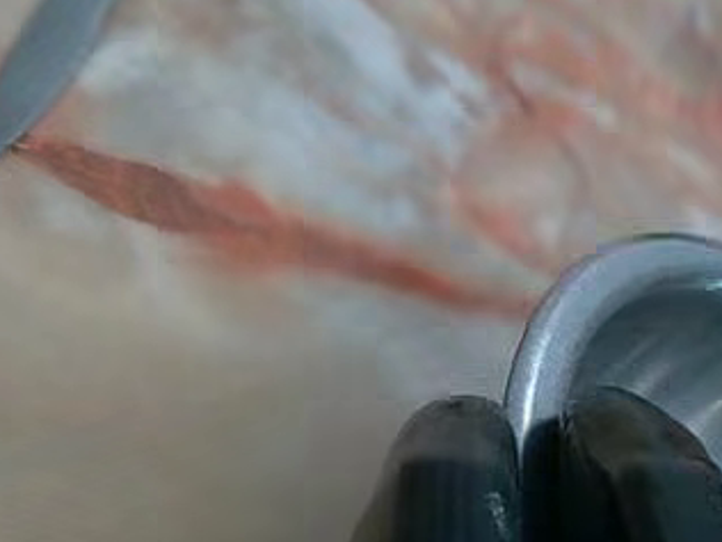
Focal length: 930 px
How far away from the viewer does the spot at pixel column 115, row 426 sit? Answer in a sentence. The spot at pixel column 115, row 426 sits about 143 millimetres away.
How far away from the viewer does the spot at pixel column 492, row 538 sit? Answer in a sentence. The spot at pixel column 492, row 538 sits about 66 millimetres away.
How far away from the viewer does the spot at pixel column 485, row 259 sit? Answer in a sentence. The spot at pixel column 485, row 259 sits about 202 millimetres away.
